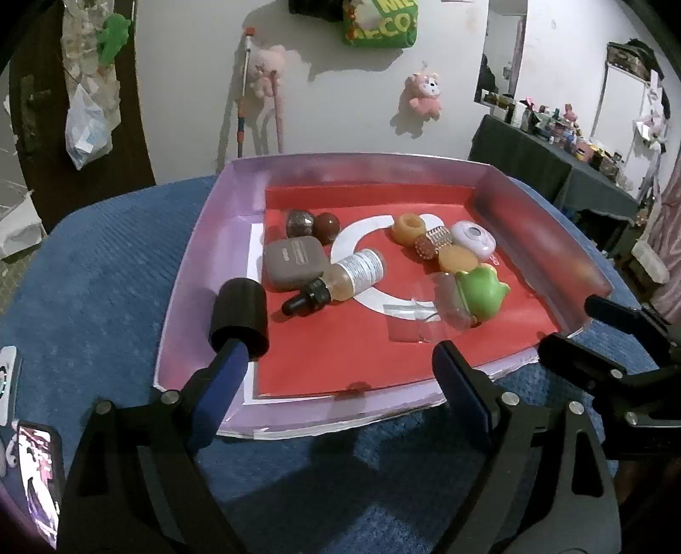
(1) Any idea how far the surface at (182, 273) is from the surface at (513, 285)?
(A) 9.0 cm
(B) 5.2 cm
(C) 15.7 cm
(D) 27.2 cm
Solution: D
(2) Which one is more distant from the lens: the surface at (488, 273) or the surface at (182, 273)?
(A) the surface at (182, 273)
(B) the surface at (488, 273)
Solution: B
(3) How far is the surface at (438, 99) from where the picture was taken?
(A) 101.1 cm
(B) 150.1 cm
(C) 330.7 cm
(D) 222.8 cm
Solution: A
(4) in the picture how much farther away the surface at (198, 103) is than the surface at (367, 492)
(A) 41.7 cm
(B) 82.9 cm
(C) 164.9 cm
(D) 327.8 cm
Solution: B
